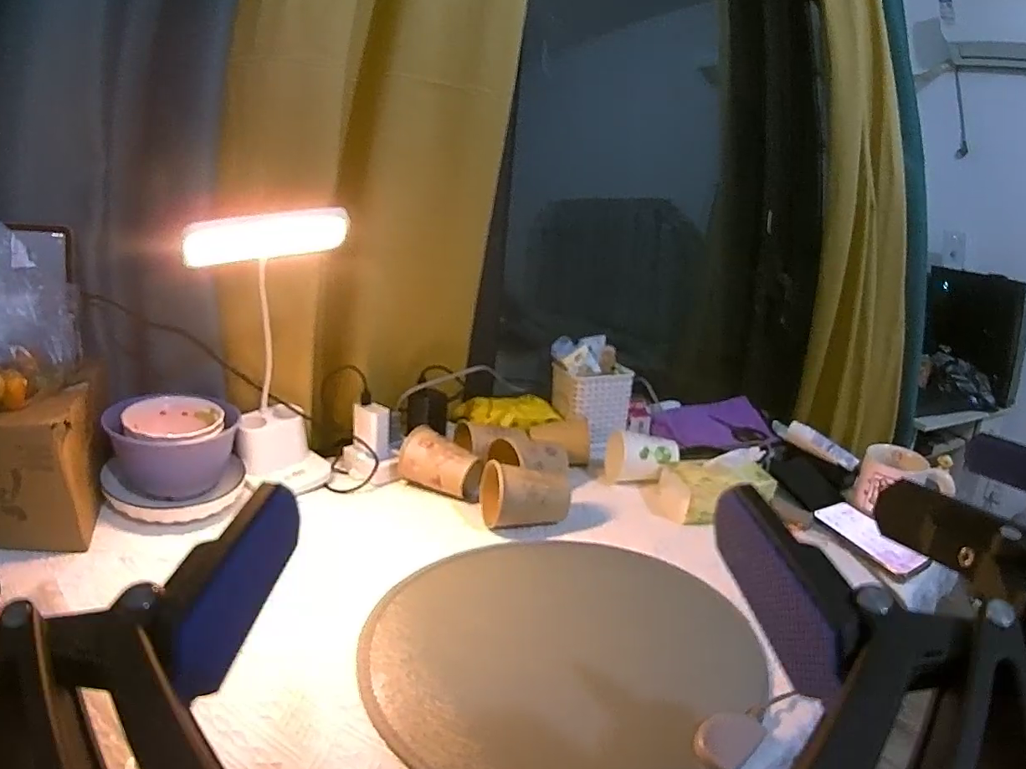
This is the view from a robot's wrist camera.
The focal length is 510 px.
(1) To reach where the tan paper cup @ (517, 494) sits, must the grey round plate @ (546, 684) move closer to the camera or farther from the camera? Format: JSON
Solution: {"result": "farther"}
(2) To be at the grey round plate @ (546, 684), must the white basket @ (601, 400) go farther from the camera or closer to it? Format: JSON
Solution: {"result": "closer"}
